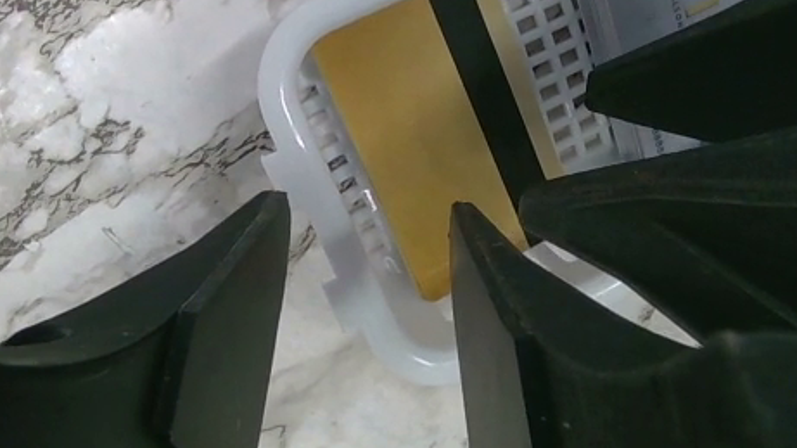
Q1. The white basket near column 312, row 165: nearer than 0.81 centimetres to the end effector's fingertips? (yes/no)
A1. no

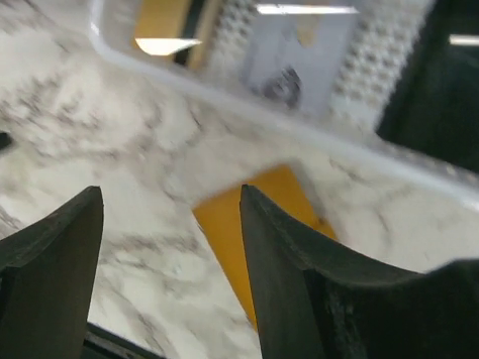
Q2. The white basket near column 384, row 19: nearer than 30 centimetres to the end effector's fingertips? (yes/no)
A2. yes

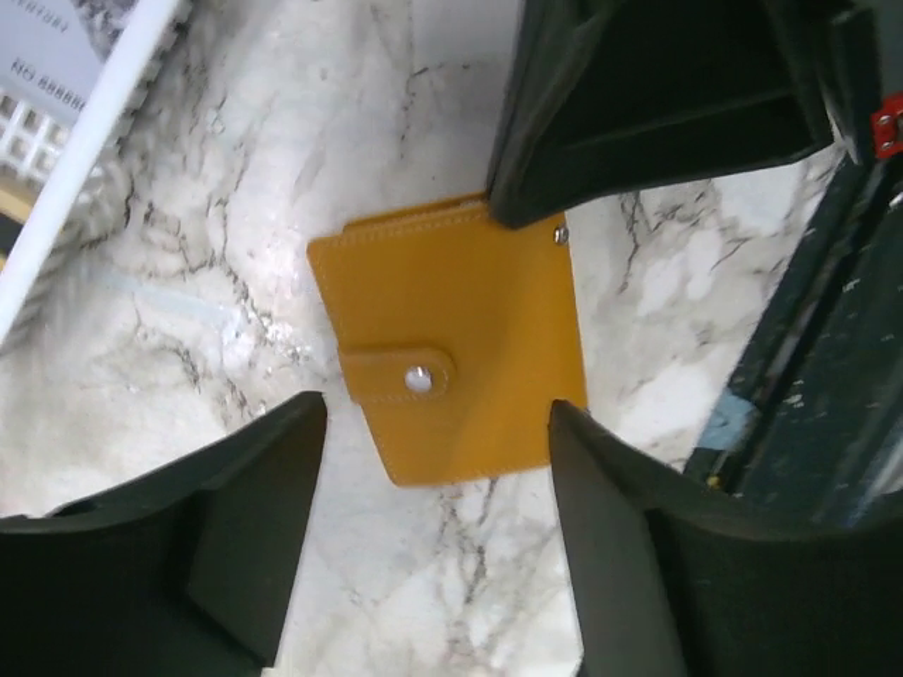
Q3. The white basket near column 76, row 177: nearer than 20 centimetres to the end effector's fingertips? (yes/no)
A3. yes

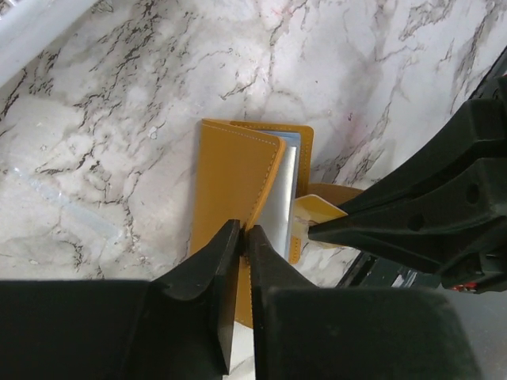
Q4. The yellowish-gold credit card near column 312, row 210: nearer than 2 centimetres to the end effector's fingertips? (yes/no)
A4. no

